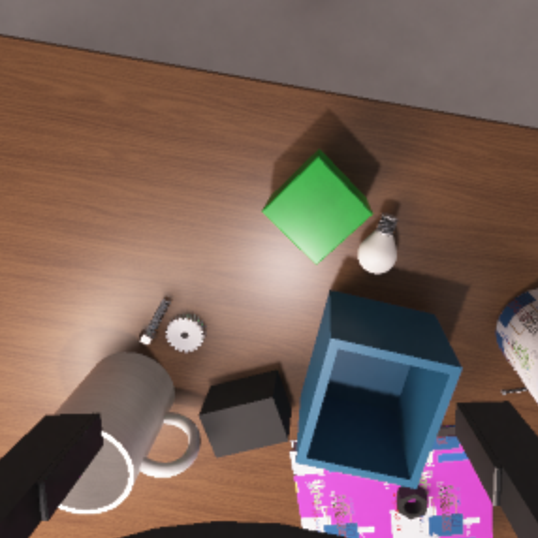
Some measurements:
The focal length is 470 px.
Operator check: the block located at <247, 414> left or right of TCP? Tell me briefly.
The lateral correction needed for the block located at <247, 414> is to the left.
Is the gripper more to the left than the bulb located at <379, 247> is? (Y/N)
Y
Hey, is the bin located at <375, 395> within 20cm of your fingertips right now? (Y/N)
N
